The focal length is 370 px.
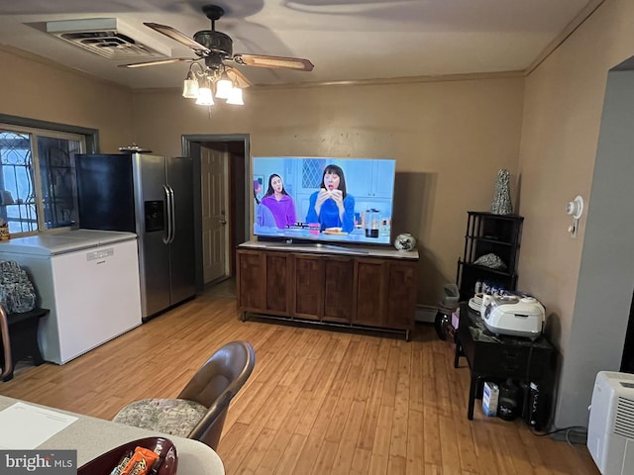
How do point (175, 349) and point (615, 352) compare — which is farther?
point (175, 349)

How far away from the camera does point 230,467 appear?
2010mm

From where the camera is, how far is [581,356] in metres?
2.21

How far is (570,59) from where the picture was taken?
2516 mm

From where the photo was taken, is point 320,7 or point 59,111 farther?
point 59,111

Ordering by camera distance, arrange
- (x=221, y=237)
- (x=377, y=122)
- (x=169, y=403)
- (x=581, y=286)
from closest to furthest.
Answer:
(x=169, y=403) < (x=581, y=286) < (x=377, y=122) < (x=221, y=237)

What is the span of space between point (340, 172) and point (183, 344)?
2.29 m

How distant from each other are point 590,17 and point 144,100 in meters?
4.63

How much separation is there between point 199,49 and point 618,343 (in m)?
3.10

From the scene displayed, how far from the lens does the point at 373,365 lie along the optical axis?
3.17 meters

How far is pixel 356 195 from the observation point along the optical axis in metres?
3.80

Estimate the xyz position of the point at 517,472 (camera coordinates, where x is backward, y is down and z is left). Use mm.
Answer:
(-2031, 1308, -1115)

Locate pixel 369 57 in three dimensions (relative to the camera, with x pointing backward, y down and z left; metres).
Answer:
(-3.26, -1.60, -0.47)

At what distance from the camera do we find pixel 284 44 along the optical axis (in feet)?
9.80

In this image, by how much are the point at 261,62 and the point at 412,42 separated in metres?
1.29

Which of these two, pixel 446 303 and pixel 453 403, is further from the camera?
pixel 446 303

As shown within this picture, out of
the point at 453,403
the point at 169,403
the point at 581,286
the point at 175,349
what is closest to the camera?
the point at 169,403

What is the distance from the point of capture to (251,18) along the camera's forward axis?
2498mm

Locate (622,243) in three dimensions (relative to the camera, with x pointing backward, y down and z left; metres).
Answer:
(-2.07, 0.04, -1.73)

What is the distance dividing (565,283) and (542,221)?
666 millimetres

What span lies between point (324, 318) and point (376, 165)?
1.66 meters

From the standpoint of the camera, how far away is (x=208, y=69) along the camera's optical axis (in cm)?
253

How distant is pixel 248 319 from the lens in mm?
4133
